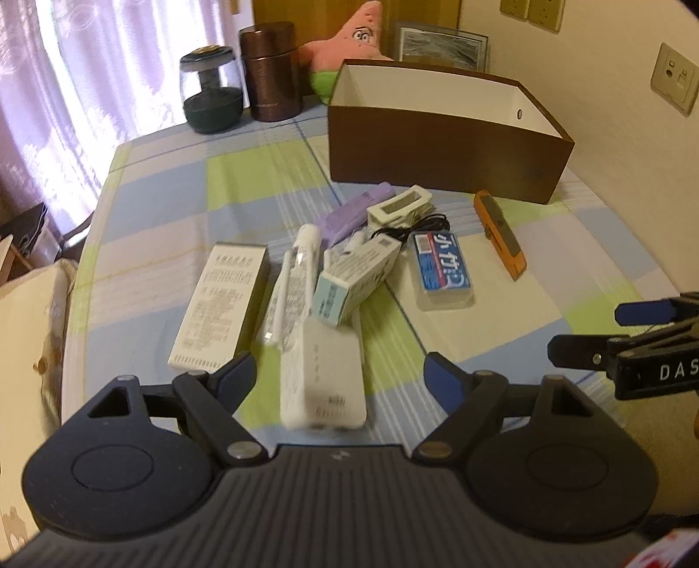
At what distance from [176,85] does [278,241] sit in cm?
132.5

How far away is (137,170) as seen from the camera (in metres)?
0.49

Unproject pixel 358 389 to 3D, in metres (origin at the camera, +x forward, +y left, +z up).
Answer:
(0.241, -0.013, -0.085)

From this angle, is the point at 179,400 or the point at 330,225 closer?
the point at 179,400

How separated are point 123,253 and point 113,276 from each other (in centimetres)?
3.9

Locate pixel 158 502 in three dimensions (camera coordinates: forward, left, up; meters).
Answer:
(0.041, 0.032, -0.039)

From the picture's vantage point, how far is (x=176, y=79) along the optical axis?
113.2cm

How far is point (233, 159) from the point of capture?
1.614ft

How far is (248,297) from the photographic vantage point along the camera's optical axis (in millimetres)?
285

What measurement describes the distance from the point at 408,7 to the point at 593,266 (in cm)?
66.3

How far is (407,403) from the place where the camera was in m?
0.26

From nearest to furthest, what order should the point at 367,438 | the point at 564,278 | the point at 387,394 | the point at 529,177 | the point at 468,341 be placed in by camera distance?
the point at 367,438
the point at 387,394
the point at 468,341
the point at 564,278
the point at 529,177

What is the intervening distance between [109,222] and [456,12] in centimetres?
88.1

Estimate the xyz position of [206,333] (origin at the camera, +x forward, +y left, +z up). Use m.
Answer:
(0.261, 0.116, -0.047)

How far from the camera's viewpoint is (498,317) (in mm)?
311

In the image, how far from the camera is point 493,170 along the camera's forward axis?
0.39 m

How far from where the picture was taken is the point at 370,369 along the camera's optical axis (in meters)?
0.28

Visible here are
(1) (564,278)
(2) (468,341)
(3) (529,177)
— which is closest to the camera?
(2) (468,341)

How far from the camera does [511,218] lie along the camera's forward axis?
15.83 inches

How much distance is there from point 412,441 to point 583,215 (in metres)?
0.44

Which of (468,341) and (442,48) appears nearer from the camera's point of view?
(468,341)

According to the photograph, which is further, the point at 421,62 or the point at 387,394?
the point at 421,62

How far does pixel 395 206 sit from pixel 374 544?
37.6cm
